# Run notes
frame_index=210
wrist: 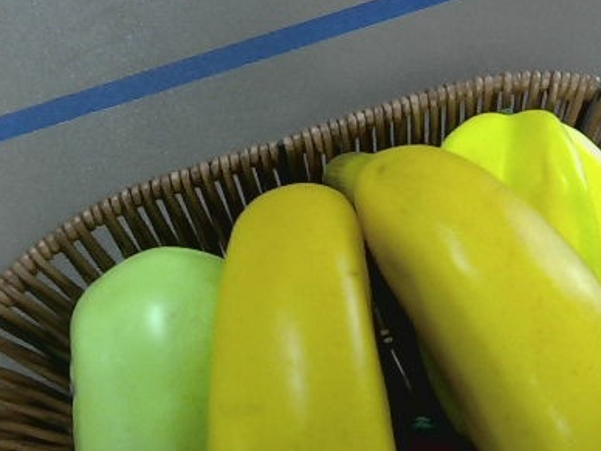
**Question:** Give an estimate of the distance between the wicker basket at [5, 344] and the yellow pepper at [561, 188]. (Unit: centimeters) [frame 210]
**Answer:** I'd say 17 cm.

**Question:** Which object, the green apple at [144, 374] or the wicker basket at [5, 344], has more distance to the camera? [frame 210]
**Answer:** I think the wicker basket.

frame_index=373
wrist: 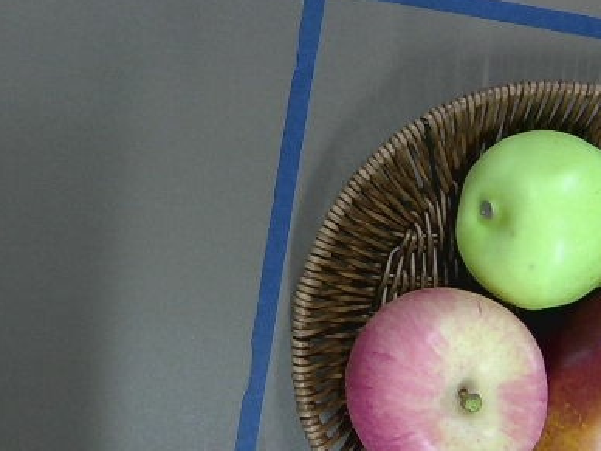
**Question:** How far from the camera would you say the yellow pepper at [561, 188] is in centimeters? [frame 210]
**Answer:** 20 cm or so.

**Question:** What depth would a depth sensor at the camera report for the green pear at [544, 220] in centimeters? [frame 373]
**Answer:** I'd estimate 29 cm.

